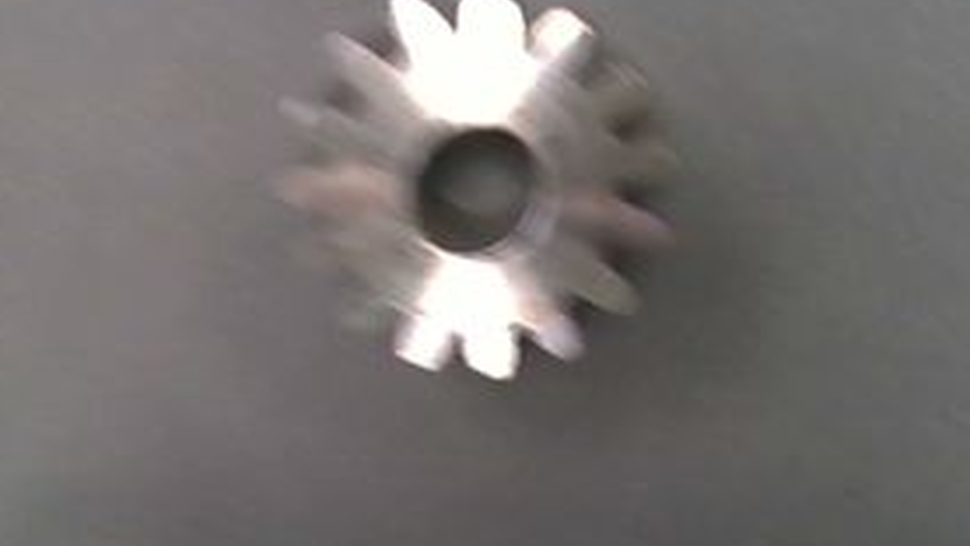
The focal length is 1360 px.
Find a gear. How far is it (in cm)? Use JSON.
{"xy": [488, 145], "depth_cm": 15.0}
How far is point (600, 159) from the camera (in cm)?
14.4
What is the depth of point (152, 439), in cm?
18.8
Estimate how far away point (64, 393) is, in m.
0.187
